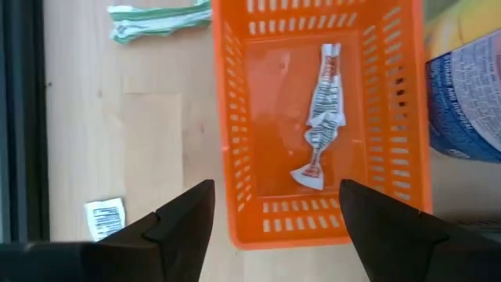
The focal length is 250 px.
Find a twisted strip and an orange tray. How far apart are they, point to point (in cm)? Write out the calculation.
Twisted strip: at (321, 117), depth ~ 18.1 cm
Orange tray: at (243, 157), depth ~ 17.3 cm
Gap in the image plane ~ 6.2 cm
Depth gap = 18.1 - 17.3 = 0.8 cm
Straight-line distance = sqrt(gap in the image plane**2 + depth gap**2) = sqrt(6.2**2 + 0.8**2) = 6.3 cm
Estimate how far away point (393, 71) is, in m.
0.152
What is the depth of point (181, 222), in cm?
7.0
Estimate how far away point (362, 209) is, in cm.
8.7
